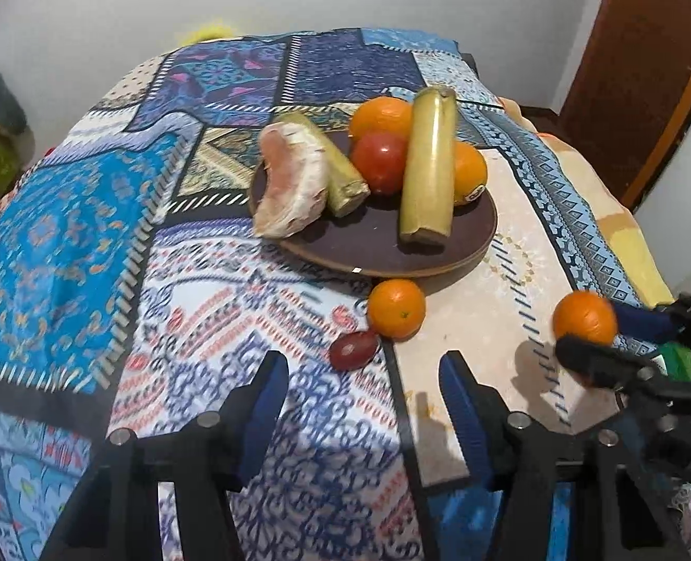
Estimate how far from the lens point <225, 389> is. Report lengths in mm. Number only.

159

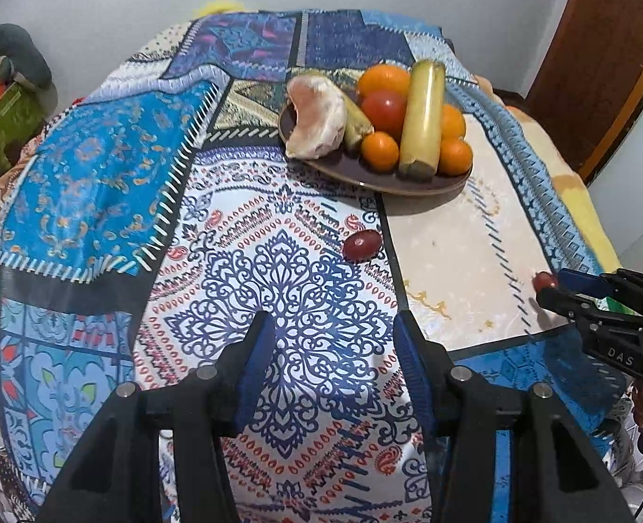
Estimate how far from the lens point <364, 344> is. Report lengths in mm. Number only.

165

